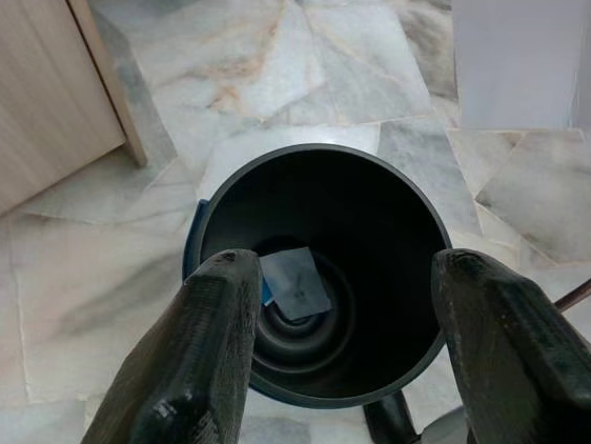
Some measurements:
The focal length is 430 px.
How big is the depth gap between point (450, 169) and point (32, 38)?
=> about 16 inches
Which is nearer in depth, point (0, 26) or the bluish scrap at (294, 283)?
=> point (0, 26)
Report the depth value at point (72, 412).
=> about 24 inches
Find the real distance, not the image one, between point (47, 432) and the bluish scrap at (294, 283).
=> about 16 inches
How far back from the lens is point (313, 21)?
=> about 37 inches
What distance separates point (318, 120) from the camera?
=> about 34 inches
